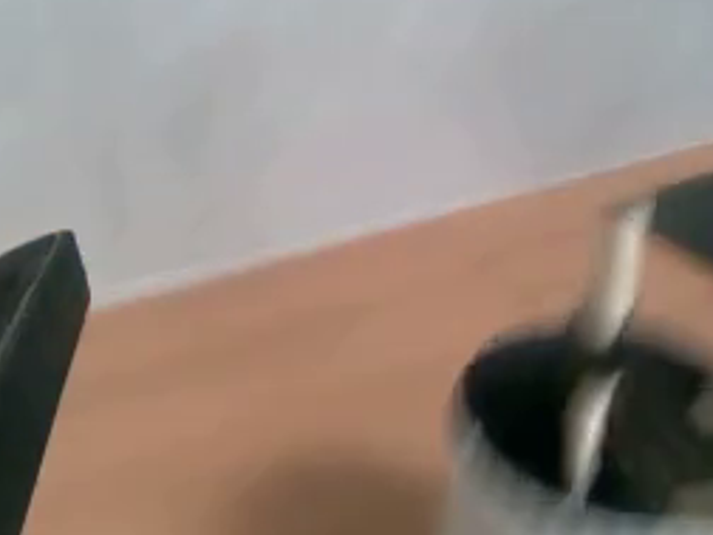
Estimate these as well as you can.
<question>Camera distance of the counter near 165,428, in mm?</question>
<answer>652 mm from the camera.</answer>
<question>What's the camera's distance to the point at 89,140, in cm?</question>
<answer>74.6 cm or so.</answer>
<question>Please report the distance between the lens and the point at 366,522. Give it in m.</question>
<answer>Roughly 0.584 m from the viewpoint.</answer>
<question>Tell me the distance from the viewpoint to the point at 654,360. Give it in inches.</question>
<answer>Around 16.5 in.</answer>
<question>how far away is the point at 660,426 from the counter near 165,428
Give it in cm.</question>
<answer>It's about 37.7 cm.</answer>
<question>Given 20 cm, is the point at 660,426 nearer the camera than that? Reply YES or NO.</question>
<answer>NO</answer>
